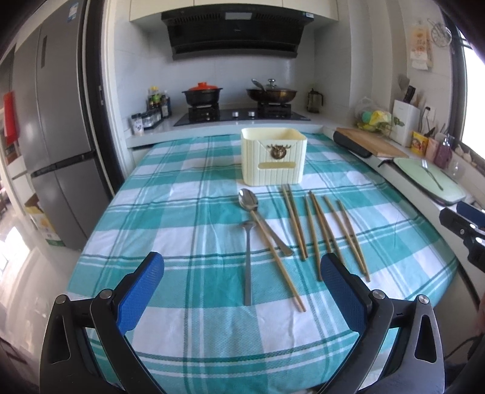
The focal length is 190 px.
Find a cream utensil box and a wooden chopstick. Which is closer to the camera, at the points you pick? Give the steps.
Cream utensil box: pixel (273, 153), depth ≈ 43.5 cm
Wooden chopstick: pixel (255, 218), depth ≈ 38.3 cm
Comparison: 38.3 < 43.5
Closer: wooden chopstick
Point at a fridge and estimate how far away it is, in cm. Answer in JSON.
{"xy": [85, 166], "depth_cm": 75.9}
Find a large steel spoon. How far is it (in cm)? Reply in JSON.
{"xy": [248, 200], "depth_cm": 41.3}
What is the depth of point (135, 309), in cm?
7.0
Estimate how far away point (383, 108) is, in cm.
76.3
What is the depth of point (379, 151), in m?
0.528
